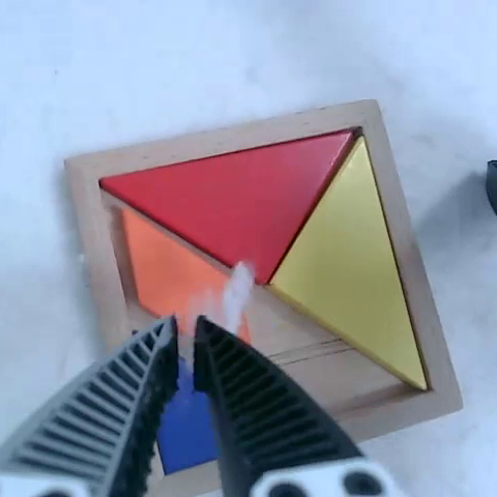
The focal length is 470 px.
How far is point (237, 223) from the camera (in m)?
0.174
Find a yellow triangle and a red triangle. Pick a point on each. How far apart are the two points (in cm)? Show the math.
Yellow triangle: at (337, 271), depth ≈ 17.6 cm
Red triangle: at (240, 206), depth ≈ 17.5 cm
Gap across the image ≈ 4.4 cm
Depth gap = 17.6 - 17.5 = 0.1 cm
Total distance = sqrt(gap across the image^2 + depth gap^2) = sqrt(4.4^2 + 0.1^2) = 4.4 cm
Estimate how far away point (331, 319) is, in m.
0.174
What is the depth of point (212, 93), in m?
0.186
